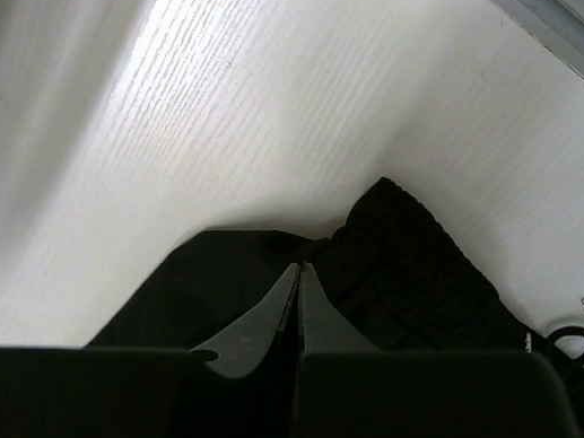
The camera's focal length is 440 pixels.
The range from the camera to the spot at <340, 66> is 18.7 centimetres.
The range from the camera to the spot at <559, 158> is 19.5 centimetres.
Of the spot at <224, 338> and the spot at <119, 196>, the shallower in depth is the spot at <224, 338>.
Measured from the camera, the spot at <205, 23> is 18.4 centimetres away.
